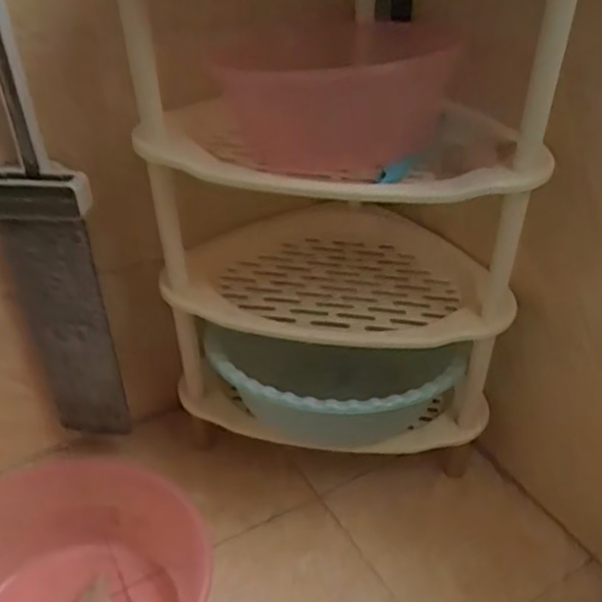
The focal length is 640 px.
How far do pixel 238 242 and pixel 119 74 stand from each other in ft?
1.053

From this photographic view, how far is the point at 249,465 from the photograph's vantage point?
3.353 ft

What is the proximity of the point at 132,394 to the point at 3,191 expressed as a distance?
1.262ft

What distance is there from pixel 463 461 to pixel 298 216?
473 mm

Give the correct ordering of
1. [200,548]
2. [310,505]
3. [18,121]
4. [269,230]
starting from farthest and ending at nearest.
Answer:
[269,230], [310,505], [200,548], [18,121]

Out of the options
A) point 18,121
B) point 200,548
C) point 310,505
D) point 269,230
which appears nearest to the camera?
point 18,121

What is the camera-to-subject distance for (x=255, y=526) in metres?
0.891

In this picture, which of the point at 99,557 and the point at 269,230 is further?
the point at 269,230

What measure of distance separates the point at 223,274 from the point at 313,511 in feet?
1.211

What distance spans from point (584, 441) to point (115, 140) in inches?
28.54

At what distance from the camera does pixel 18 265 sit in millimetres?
818

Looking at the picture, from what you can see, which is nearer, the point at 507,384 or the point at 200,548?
the point at 200,548

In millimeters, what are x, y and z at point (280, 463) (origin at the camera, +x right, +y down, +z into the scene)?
(-32, 261, 1014)

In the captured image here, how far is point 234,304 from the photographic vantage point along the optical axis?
869 mm

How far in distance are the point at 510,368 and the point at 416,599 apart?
14.60 inches

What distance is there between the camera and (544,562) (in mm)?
836

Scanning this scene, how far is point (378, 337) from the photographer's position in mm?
804

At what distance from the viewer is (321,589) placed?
80.9 cm

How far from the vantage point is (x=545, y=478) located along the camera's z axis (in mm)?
916

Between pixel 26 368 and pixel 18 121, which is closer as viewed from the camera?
pixel 18 121

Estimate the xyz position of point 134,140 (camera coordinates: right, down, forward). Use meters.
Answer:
(-0.182, -0.174, 0.748)

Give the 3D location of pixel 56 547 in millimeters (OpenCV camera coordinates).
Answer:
(-332, 335, 861)

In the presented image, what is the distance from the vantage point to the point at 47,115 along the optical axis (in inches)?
32.80
